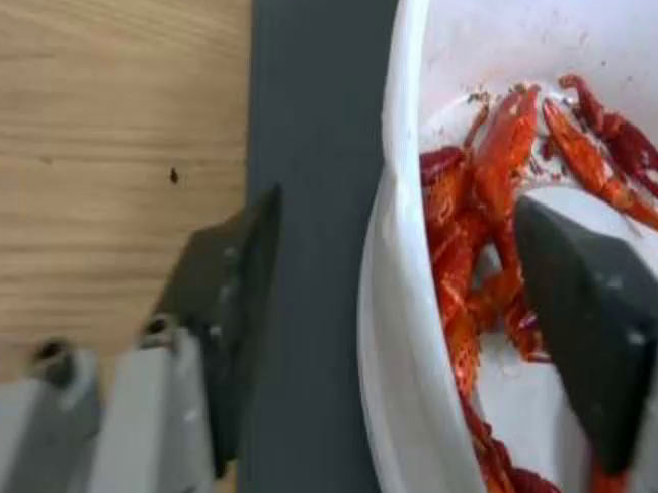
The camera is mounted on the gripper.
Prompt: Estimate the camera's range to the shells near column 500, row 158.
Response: About 18.3 cm from the camera.

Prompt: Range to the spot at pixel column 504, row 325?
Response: Estimated at 17.7 cm.

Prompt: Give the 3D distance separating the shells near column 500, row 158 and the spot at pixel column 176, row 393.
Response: Estimated: 14.5 cm.

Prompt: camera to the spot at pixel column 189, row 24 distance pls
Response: 20.0 cm, roughly.

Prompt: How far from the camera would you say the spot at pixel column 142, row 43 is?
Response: Roughly 19.2 cm from the viewpoint.

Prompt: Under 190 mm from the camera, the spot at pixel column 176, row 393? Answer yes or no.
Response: yes

